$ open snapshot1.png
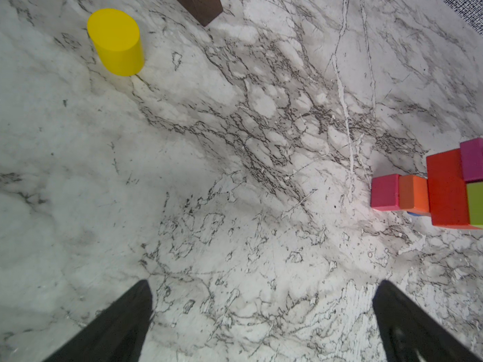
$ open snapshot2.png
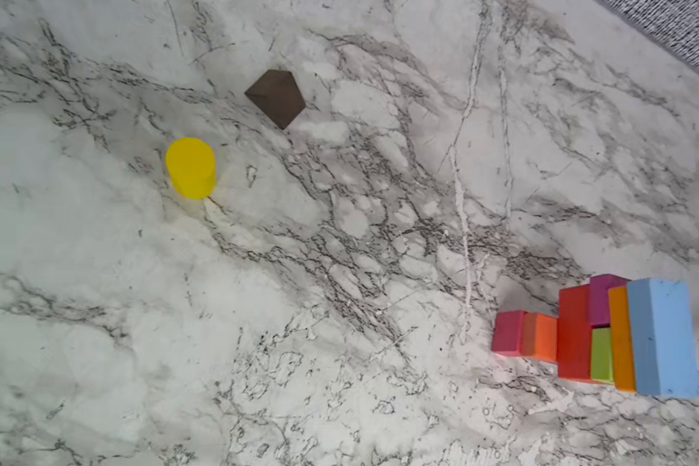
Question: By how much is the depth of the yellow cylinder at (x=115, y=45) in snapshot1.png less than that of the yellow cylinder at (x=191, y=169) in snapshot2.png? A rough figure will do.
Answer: 0.11 metres

